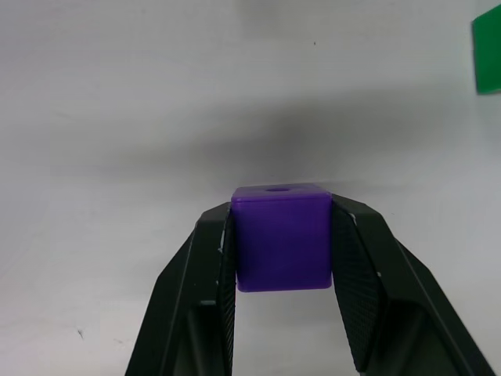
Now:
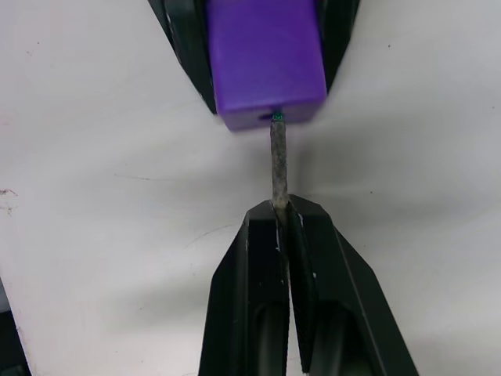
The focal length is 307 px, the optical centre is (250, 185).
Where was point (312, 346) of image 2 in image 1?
on the gripper
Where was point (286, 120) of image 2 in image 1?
moved
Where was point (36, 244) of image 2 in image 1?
out of view
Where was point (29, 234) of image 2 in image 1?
out of view
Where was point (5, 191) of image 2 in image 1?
out of view
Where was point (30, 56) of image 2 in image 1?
out of view
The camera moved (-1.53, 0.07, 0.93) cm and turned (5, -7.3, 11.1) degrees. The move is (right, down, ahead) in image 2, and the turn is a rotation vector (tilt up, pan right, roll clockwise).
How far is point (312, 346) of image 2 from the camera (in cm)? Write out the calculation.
In image 1: it moves with the camera, so can't triangulate
Estimated depth ≈ 6.5 cm
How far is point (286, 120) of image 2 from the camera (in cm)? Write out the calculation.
In image 1: it moved, so can't triangulate
Estimated depth ≈ 9.5 cm
